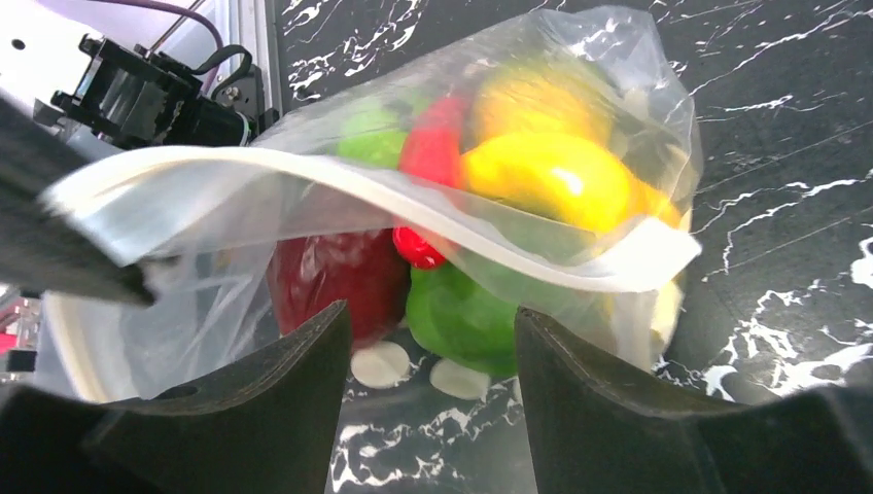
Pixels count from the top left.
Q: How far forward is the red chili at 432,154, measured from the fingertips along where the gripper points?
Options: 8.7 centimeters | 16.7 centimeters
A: 8.7 centimeters
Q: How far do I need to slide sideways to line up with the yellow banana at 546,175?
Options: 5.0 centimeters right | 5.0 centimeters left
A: 5.0 centimeters right
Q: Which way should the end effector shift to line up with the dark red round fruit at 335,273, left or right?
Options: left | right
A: left
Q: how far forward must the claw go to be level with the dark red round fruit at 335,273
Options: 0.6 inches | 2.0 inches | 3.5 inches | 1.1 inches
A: 2.0 inches
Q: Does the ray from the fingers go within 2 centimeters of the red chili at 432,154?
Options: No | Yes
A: Yes
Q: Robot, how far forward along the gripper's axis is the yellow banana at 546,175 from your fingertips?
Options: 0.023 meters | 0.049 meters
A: 0.049 meters
